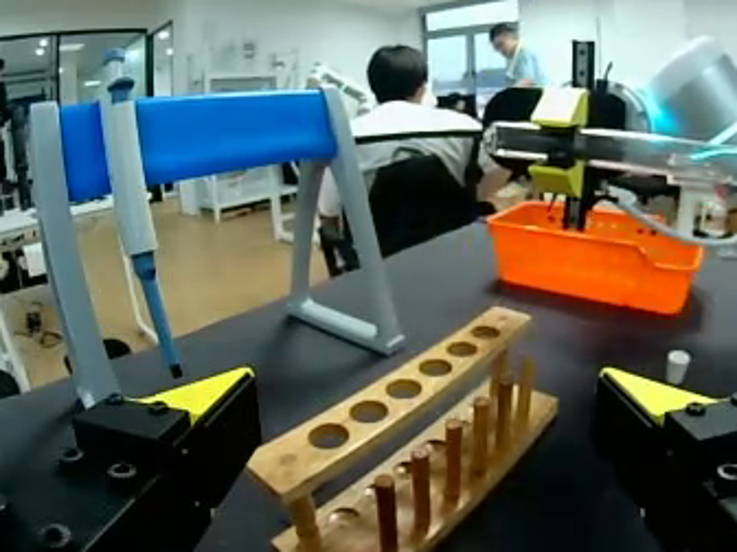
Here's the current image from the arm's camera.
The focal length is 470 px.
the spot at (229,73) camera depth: 14.7 feet
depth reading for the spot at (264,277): 9.7 feet
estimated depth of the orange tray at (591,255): 1.7 feet
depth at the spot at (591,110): 0.9 feet
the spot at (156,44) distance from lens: 16.2 feet
